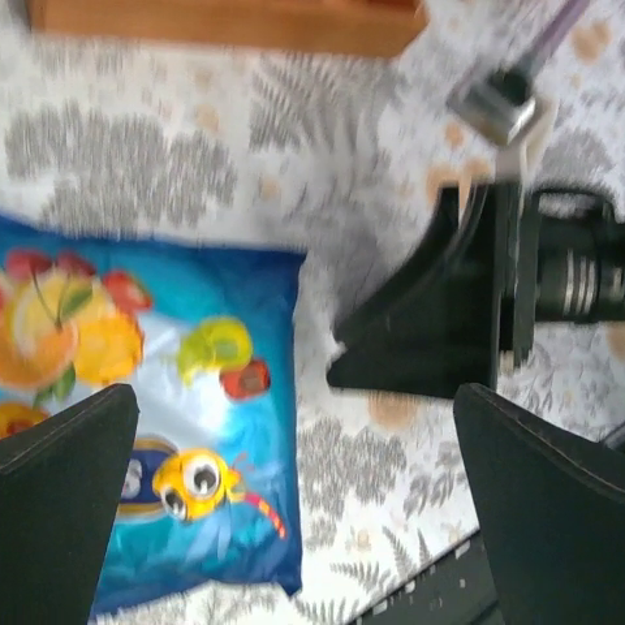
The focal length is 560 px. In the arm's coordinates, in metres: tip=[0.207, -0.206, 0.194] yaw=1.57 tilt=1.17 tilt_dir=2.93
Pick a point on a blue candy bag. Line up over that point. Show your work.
Blue candy bag: at (52, 315)
Where the gripper would land: (169, 420)
Error right in the picture ≈ -0.057 m
Error up in the picture ≈ 0.047 m
Picture right, in the arm's axes = (cos(yaw), sin(yaw)) = (cos(1.57), sin(1.57)) = (0.001, 1.000)
Picture up, in the arm's axes = (-sin(yaw), cos(yaw)) = (-1.000, 0.001)
Move = error right * picture right + error up * picture up = -0.057 * (0.001, 1.000) + 0.047 * (-1.000, 0.001) = (-0.047, -0.057) m
Goal = tip + move = (0.207, -0.206) + (-0.047, -0.057) = (0.160, -0.263) m
Distance to move = sqrt((-0.047)^2 + (-0.057)^2) = 0.074 m
Lined up before moving (within 0.02 m)? 0.074 >= 0.02, so no
